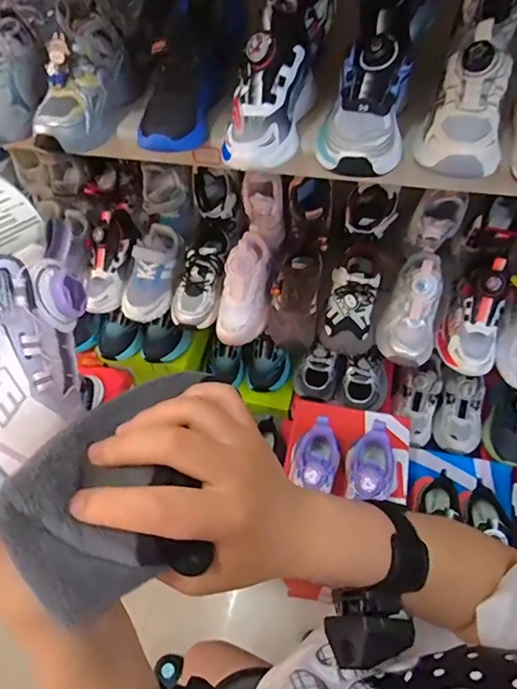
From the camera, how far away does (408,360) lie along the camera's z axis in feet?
2.391

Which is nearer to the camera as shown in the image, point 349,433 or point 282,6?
point 282,6

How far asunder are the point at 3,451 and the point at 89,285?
666mm

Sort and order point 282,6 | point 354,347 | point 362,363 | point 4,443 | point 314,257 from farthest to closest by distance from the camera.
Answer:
point 362,363 → point 314,257 → point 354,347 → point 282,6 → point 4,443

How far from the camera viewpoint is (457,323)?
0.734 metres

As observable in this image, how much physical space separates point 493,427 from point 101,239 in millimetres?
917

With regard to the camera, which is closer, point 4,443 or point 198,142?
point 4,443

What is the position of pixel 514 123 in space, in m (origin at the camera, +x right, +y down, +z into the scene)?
(0.287, -0.248, 0.503)

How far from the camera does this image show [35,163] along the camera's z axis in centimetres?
87.1

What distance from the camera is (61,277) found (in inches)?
10.07

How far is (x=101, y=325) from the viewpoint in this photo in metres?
1.013

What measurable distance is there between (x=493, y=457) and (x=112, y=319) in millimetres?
906

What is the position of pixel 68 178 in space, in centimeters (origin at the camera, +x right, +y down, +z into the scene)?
(-36.5, -31.8, 85.9)

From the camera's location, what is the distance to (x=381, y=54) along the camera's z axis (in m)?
0.471

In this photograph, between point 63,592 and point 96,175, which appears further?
point 96,175

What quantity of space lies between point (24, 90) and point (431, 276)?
0.634 m

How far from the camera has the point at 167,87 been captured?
53.2 centimetres

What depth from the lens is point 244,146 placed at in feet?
1.609

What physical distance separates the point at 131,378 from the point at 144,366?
0.260 feet

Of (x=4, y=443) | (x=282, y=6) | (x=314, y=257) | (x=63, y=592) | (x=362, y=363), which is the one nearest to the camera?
(x=63, y=592)

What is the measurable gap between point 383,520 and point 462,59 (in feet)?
1.512

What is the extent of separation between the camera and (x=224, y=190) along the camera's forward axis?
80.5 centimetres

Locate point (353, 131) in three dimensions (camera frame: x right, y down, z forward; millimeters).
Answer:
(100, -226, 475)
